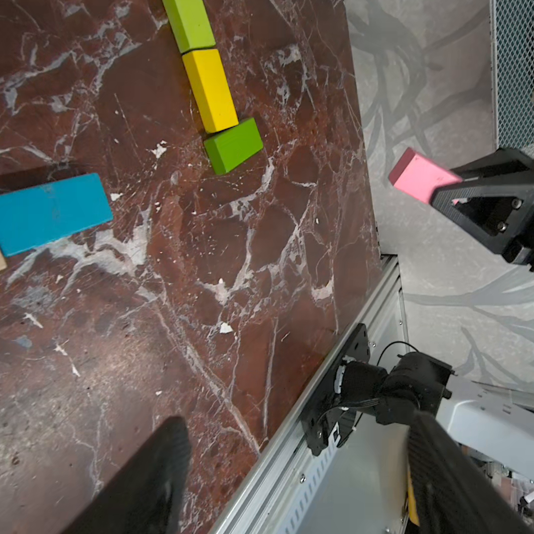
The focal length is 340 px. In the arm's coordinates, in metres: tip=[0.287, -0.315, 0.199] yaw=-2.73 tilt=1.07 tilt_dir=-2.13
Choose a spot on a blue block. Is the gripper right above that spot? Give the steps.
Blue block: pixel (41, 214)
Spot straight below the gripper: (34, 344)
Gap right in the picture ~ -0.004 m
Gap up in the picture ~ 0.071 m
Picture right, in the arm's axes = (cos(yaw), sin(yaw)) = (cos(-2.73), sin(-2.73)) = (-0.916, -0.400)
Picture up, in the arm's axes = (-sin(yaw), cos(yaw)) = (0.400, -0.916)
Move = gap right * picture right + gap up * picture up = -0.004 * (-0.916, -0.400) + 0.071 * (0.400, -0.916) = (0.032, -0.063) m
Target = tip + move = (0.287, -0.315) + (0.032, -0.063) = (0.319, -0.378) m
Distance to move = sqrt(0.032**2 + (-0.063)**2) = 0.071 m
Lined up (within 0.02 m)? 0.071 >= 0.02, so no
